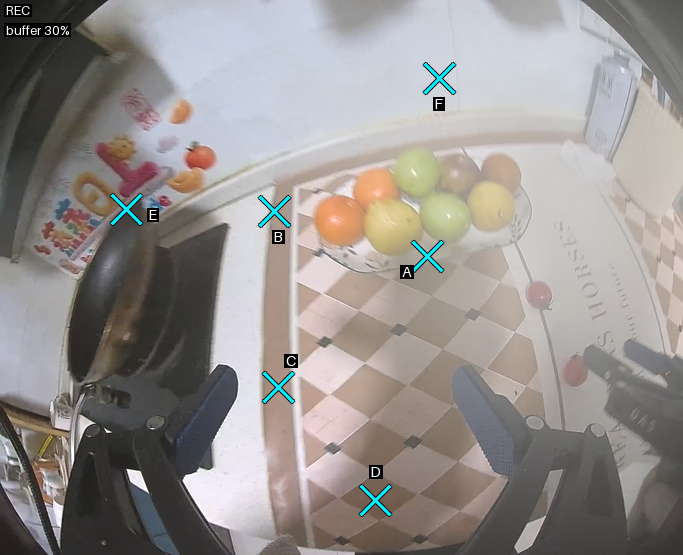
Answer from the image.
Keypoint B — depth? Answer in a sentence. The picture puts keypoint B at a depth of 392 millimetres.
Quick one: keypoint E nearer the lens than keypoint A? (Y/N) N
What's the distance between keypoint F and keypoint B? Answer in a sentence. The 3D distance between keypoint F and keypoint B comes to 334 millimetres.
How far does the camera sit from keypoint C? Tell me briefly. Keypoint C lies at roughly 275 millimetres from the camera.
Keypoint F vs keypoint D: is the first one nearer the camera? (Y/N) N
